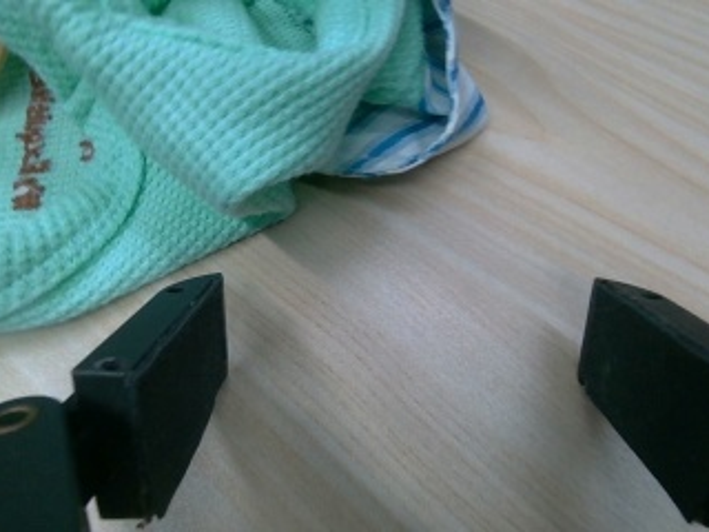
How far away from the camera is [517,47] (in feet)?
0.491

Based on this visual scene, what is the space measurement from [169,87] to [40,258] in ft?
0.177

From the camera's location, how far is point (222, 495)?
9.5cm

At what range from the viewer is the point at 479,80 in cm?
14.3

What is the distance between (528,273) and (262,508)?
3.08 inches

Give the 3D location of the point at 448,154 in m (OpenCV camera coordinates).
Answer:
(0.026, -0.031, 0.131)

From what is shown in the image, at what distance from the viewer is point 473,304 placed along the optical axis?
112 millimetres

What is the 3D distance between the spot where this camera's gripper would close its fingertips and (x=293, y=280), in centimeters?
2.4

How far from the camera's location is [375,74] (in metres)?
0.105

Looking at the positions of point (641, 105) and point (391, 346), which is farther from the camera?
point (641, 105)

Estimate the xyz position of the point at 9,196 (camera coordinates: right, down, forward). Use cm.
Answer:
(-9.0, -1.8, 12.5)

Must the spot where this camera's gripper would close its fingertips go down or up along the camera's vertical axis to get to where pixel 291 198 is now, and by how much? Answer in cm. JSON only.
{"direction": "up", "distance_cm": 2.3}

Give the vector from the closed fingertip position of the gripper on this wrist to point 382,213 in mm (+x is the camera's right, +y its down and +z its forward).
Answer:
(-2, -20, 11)

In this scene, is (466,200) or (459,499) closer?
(459,499)

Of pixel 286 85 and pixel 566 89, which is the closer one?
pixel 286 85

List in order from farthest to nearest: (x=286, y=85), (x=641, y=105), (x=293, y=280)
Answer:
(x=641, y=105), (x=293, y=280), (x=286, y=85)

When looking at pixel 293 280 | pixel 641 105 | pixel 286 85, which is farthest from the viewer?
pixel 641 105

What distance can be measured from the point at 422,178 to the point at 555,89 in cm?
5.2

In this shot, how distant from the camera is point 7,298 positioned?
10.8 cm

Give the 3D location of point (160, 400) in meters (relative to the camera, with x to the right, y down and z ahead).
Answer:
(-0.027, 0.018, 0.066)

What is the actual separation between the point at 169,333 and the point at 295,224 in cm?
5.7

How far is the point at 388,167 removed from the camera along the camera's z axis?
12.0cm

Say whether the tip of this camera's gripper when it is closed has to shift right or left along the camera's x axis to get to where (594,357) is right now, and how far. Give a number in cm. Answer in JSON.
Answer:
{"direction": "right", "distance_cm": 3.2}

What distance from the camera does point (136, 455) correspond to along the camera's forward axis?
62 mm

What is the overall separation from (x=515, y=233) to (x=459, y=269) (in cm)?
1.8

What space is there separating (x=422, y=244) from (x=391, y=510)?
0.195 ft

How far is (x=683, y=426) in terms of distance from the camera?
63 millimetres
